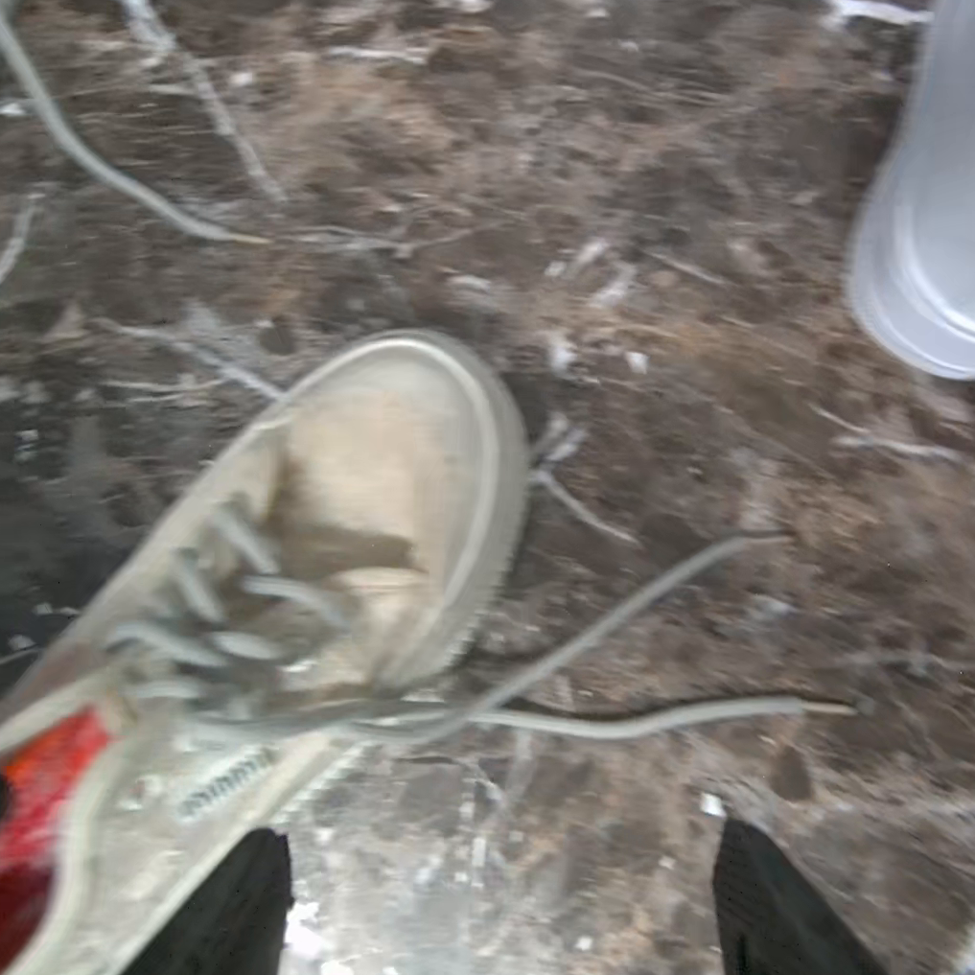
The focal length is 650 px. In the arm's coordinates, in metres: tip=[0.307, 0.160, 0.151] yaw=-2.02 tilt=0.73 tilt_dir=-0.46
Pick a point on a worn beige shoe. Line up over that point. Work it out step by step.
Worn beige shoe: at (382, 477)
Where the gripper would land: (496, 756)
Gap right in the image ≈ -0.037 m
Gap up in the image ≈ 0.082 m
Image right, in the arm's axes = (cos(yaw), sin(yaw)) = (cos(-2.02), sin(-2.02)) = (-0.434, -0.901)
Image up, in the arm's axes = (-sin(yaw), cos(yaw)) = (0.901, -0.434)
Move = gap right × image right + gap up × image up = -0.037 × (-0.434, -0.901) + 0.082 × (0.901, -0.434) = (0.090, -0.002) m
New position = tip + move = (0.307, 0.160) + (0.090, -0.002) = (0.397, 0.158) m
Length of the move = √(0.090² + (-0.002)²) = 0.090 m
Lined up before moving (within 0.02 m)? 0.090 ≥ 0.02, so no
